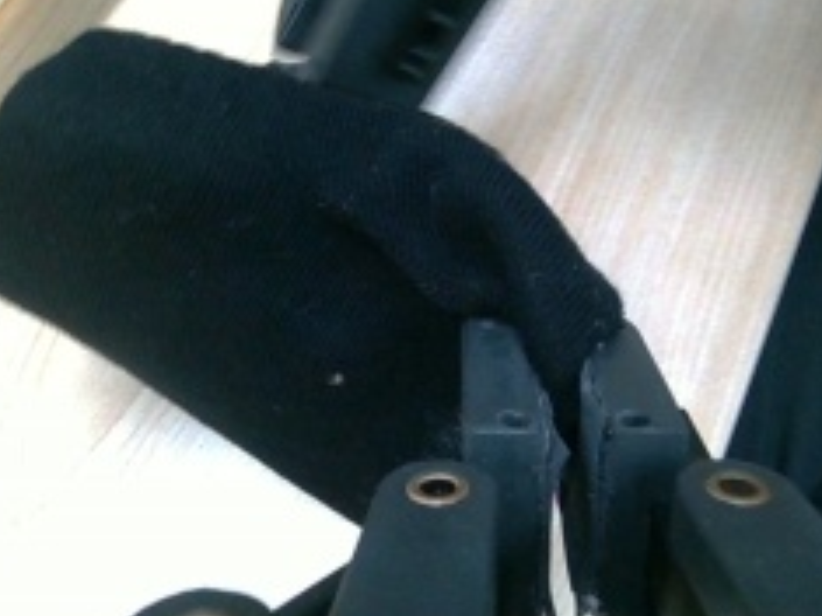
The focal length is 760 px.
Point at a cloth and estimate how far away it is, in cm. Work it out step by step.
Pixel: (250, 274)
Endpoints: (198, 417), (389, 111)
Size in pixels = sqrt((389 - 198)^2 + (417 - 111)^2) = 361 px
True size ≈ 4.6 cm
Distance = focal length * true size / size in pixels = 760 * 4.6 / 361 = 9.7 cm
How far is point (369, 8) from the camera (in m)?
0.12
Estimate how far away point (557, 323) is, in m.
0.09
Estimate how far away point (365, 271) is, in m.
0.09
